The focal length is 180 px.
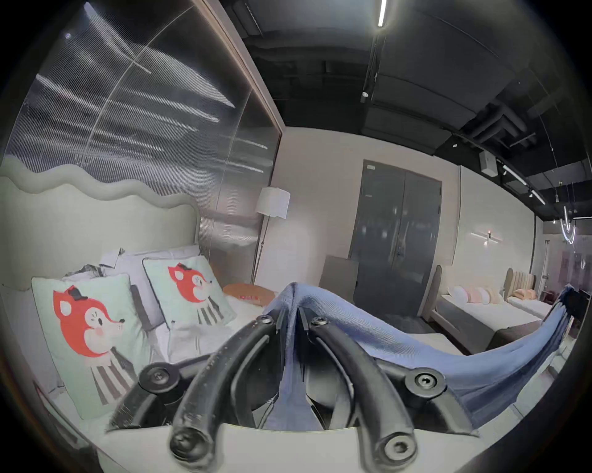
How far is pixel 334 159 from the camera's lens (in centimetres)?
251.5

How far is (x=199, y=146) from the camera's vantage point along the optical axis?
1084 millimetres

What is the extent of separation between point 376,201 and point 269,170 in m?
1.685

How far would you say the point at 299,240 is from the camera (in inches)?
102.33

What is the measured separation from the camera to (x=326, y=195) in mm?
2540

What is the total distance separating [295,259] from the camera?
2.606m

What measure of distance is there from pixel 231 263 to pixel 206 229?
25.77 inches

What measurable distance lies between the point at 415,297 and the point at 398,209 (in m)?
1.460

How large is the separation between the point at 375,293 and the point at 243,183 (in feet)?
7.904

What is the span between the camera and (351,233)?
8.179 ft

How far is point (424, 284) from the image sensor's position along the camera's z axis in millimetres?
2294

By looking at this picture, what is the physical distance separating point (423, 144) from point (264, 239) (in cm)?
301.5

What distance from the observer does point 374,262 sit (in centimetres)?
244.1

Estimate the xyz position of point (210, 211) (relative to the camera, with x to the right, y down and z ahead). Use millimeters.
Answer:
(-758, -218, 1428)

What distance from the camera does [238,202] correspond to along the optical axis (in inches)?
73.89

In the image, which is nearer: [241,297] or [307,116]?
[241,297]

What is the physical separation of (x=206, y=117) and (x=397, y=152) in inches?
106.34

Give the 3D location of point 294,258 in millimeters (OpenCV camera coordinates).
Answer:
(-30, 333, 2607)

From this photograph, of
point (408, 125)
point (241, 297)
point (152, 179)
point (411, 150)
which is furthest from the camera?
point (411, 150)

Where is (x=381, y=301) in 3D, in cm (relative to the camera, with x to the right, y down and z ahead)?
(133.9, 101.9, 242.9)

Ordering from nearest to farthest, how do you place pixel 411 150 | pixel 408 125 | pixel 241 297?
pixel 241 297 < pixel 408 125 < pixel 411 150

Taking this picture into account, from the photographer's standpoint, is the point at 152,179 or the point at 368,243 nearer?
the point at 152,179

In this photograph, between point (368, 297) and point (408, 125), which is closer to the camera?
point (408, 125)
